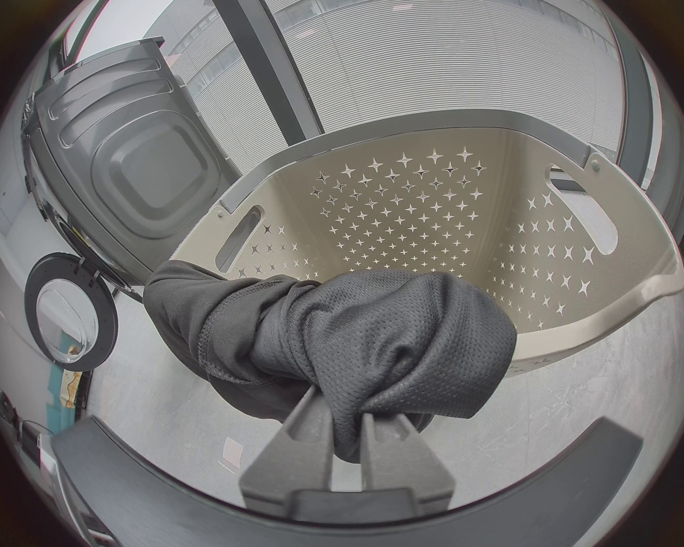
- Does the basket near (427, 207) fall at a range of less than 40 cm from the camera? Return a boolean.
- true
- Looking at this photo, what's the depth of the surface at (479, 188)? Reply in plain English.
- It's about 20.3 cm away.
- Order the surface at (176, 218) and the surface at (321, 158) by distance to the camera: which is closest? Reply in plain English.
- The surface at (321, 158) is closer.
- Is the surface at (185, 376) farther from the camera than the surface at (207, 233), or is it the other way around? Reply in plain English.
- The surface at (185, 376) is further away.
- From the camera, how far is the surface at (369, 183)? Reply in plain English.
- Its depth is about 25.1 cm.
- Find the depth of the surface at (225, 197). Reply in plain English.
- Maybe 19.8 cm.
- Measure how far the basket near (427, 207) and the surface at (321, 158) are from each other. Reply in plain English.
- approx 17.0 cm
